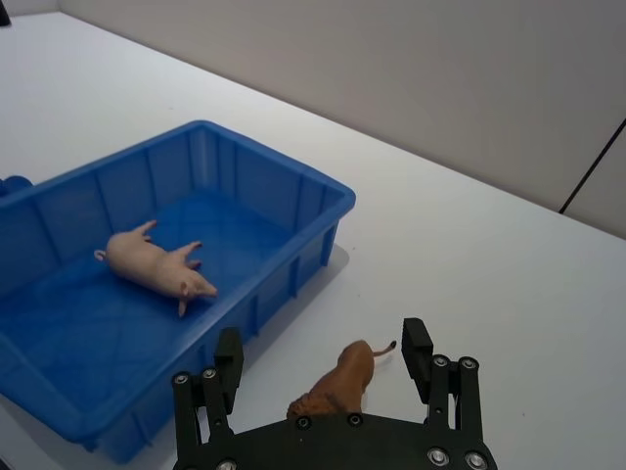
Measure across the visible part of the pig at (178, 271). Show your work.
Real span ≈ 8.9 cm
Opposite edges: (120, 232), (215, 296)
Span in the image = √((215 − 120)² + (296 − 232)²) = 115 px
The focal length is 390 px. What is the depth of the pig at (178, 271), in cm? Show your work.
Distance = focal length × real span ÷ span in the image = 390 × 8.9 ÷ 115 = 30.2 cm
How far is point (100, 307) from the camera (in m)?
0.275
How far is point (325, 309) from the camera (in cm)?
30.6
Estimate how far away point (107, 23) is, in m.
0.728
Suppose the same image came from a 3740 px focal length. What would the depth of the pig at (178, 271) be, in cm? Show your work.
Distance = focal length × real span ÷ span in the image = 3740 × 8.9 ÷ 115 = 289.4 cm
